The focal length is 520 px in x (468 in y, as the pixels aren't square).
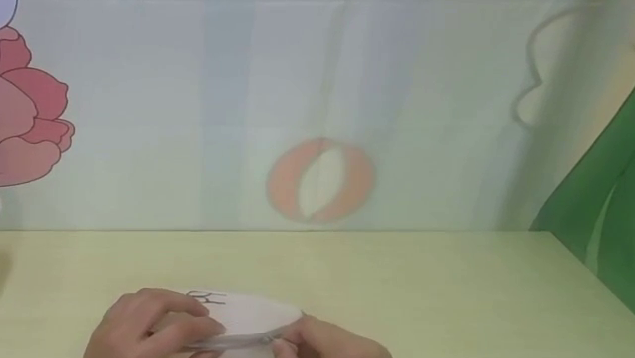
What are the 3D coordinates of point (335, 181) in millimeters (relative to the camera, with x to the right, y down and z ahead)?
(22, 4, 696)

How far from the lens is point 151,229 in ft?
2.193

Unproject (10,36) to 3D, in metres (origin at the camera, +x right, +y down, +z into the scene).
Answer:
(-0.317, -0.165, 0.485)

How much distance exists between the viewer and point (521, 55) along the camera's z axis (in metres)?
0.635

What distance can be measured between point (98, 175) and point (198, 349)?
1.087ft

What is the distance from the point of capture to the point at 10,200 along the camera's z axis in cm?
60.9

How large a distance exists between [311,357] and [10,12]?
1.490ft

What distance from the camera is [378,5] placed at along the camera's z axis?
1.888 ft

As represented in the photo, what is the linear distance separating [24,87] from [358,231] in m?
0.490

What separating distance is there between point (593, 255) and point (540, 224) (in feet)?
0.292

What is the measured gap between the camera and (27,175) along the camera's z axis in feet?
1.924

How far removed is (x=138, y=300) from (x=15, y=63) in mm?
336

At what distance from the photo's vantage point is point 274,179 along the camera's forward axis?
668 mm

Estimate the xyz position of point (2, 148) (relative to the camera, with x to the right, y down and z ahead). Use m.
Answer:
(-0.373, -0.039, 0.558)

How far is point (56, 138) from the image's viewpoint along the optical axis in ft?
1.847

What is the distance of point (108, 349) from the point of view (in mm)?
330

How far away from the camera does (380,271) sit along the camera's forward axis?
68.5 cm
